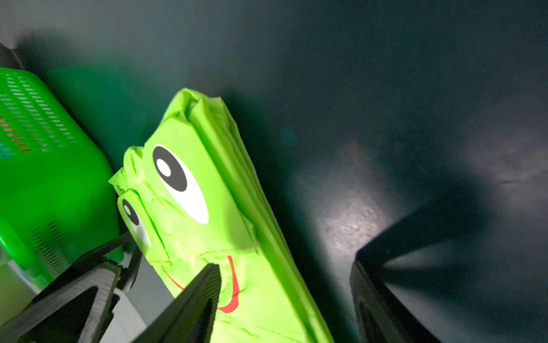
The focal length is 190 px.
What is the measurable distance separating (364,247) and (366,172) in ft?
0.119

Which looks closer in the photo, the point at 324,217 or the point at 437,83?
the point at 437,83

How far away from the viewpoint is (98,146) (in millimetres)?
239

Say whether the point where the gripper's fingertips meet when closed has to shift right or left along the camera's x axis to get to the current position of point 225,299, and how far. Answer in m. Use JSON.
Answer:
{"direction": "left", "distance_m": 0.036}

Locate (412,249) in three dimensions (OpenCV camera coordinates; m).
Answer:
(0.057, 0.032, 0.081)

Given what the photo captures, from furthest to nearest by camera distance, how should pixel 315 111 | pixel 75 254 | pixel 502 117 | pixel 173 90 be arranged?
pixel 75 254 > pixel 173 90 > pixel 315 111 > pixel 502 117

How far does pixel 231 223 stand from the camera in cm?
9.8

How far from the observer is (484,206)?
6.4cm

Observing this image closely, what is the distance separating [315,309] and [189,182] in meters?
0.095

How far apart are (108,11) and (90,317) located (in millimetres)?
220

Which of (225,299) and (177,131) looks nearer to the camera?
(177,131)

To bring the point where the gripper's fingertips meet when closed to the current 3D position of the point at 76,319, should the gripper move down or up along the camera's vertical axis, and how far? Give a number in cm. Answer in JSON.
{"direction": "down", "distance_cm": 6.4}

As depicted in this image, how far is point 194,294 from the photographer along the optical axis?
2.87 inches

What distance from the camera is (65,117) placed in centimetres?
23.4

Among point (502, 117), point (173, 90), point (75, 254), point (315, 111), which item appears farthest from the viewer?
point (75, 254)

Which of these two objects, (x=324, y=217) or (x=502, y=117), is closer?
(x=502, y=117)

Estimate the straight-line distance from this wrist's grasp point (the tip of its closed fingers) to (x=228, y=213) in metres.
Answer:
0.039

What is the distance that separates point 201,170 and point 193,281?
47mm

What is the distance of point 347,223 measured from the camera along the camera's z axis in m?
0.092

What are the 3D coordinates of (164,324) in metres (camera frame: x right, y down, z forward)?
(-0.036, 0.046, 0.061)

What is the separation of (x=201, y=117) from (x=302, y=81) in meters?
0.048

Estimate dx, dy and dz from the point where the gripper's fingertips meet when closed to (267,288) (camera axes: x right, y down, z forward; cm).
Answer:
(-0.6, 0.9, 0.7)

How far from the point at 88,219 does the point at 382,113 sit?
312mm

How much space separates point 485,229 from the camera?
66mm

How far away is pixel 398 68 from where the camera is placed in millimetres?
64

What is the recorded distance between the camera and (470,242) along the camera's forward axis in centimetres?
6.9

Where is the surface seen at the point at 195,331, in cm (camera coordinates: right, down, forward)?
(-3.1, 5.9, 7.4)
